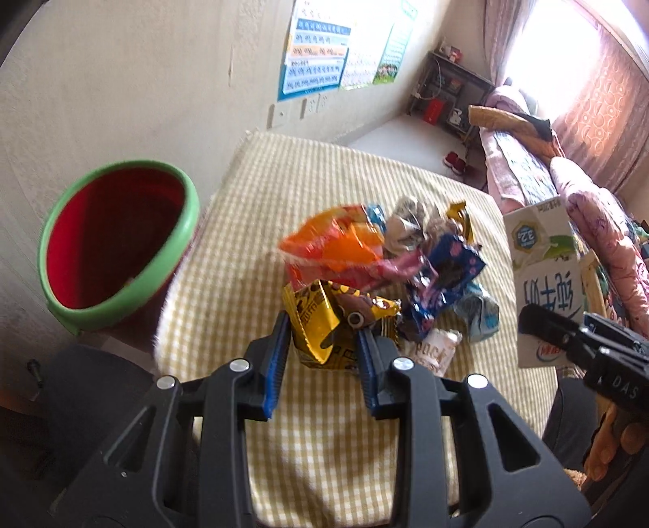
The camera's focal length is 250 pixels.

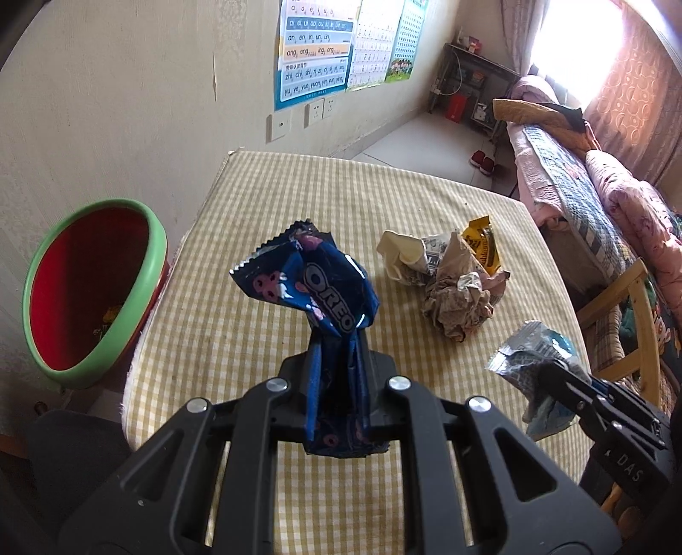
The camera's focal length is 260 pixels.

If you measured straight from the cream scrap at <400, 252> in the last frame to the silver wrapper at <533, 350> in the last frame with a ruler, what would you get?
~14.8 cm.
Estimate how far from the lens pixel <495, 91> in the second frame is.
~177.3 cm.
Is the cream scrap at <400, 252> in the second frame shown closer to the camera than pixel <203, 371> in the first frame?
No.
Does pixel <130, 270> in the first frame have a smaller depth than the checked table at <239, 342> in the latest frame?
No.
